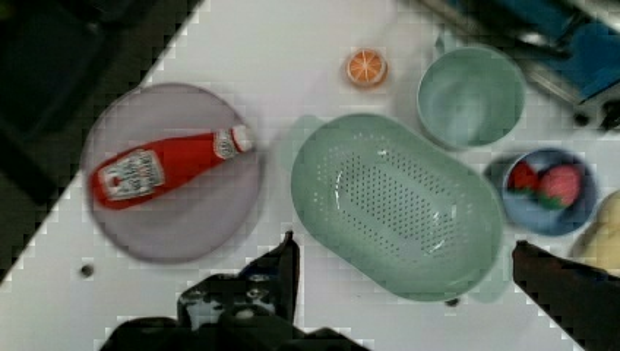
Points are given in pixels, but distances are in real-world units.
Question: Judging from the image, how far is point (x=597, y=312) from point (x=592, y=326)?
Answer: 5 mm

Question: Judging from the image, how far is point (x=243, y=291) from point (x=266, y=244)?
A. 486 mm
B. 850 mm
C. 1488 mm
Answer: A

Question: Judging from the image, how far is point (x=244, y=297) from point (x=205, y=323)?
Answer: 11 mm

